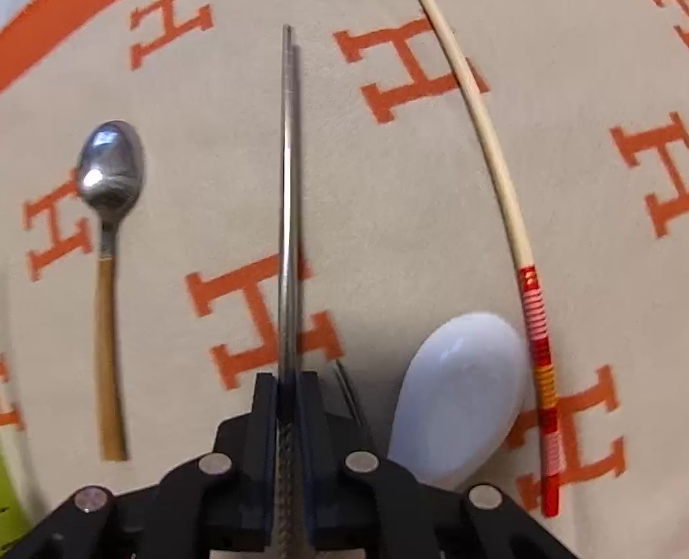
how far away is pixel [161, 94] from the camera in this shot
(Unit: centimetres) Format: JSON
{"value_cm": 14.8}

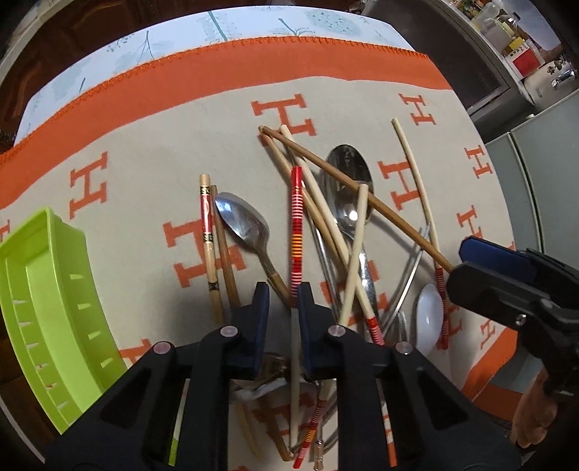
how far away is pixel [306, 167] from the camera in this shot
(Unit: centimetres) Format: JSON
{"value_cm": 15.1}

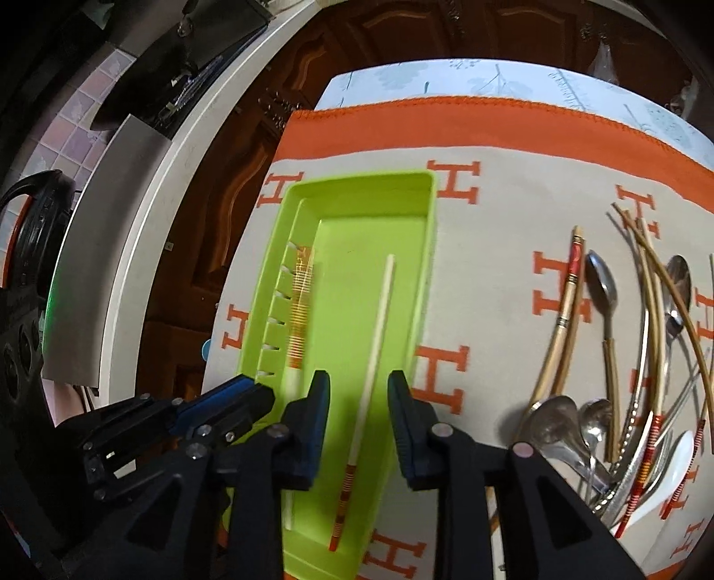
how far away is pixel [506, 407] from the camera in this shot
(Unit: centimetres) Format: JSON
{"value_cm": 14.7}

